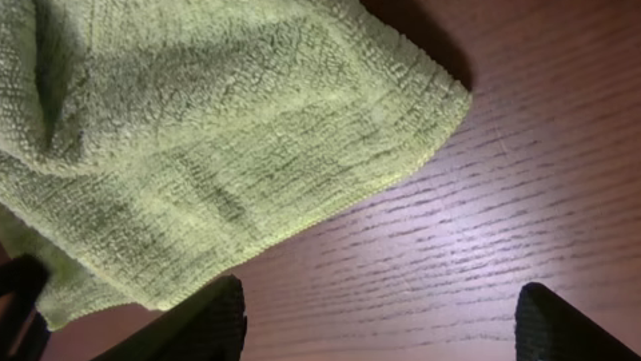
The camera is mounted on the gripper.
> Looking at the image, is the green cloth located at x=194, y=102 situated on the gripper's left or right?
left
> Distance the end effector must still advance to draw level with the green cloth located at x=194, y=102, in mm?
76
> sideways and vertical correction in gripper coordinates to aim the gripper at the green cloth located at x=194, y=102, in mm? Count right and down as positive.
-67, -24
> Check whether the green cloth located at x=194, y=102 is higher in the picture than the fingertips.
yes
